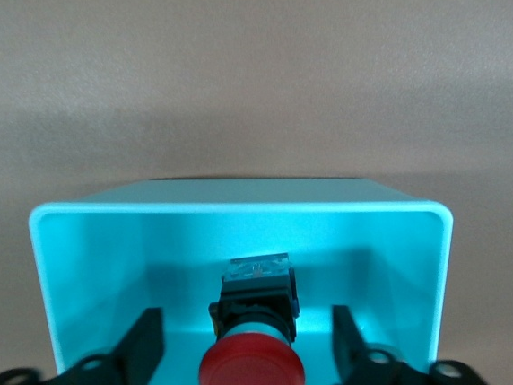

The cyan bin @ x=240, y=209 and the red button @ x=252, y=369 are 5.5 cm apart.
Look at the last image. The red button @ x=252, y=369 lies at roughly 11.9 cm from the camera.
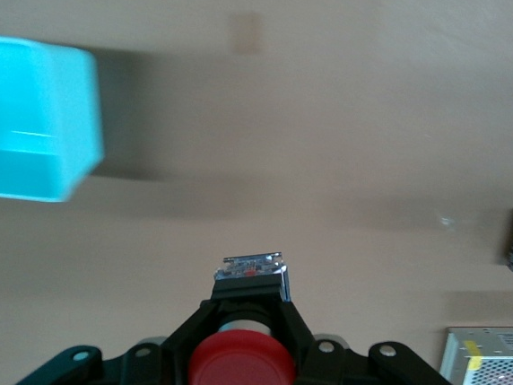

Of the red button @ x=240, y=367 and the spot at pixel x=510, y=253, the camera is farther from the spot at pixel x=510, y=253.
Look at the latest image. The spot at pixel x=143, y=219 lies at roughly 33.8 cm from the camera.
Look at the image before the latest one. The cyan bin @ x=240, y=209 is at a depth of 11.8 cm.
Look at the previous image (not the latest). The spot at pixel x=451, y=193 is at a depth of 18.1 cm.
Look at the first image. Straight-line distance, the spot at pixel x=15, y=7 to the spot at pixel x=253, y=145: 13.4 cm.
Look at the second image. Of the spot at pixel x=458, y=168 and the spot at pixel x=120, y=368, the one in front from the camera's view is the spot at pixel x=120, y=368.
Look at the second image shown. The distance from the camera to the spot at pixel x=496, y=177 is 30.2 cm.
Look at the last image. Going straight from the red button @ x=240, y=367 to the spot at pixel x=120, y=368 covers 3.9 cm.
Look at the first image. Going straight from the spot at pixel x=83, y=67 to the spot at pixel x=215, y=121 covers 7.1 cm.
